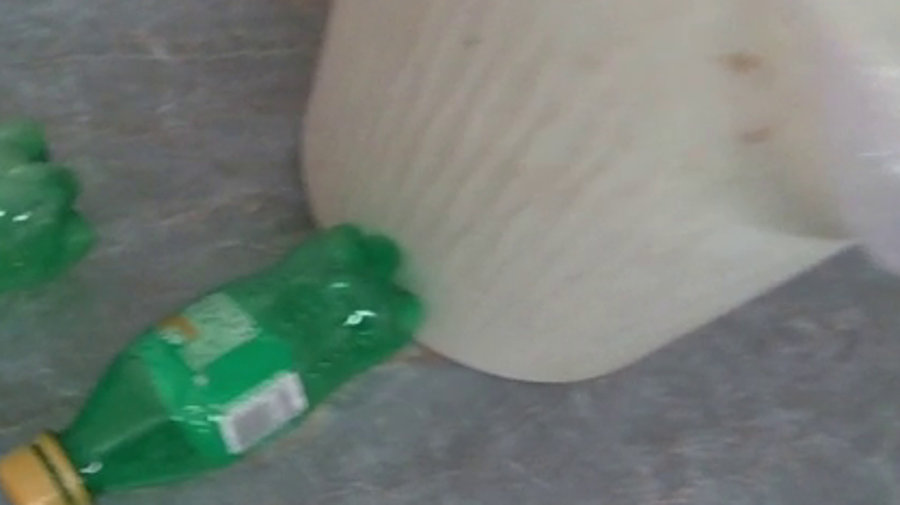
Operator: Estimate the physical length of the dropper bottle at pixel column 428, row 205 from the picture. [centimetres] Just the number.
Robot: can't see any dropper bottle
Operator: Longest side of the yellow-capped green bottle at pixel column 229, row 385 — how long? [centimetres] Just the number.
Robot: 15.6
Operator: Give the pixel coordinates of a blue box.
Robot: no blue box in this image
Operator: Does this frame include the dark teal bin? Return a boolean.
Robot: false
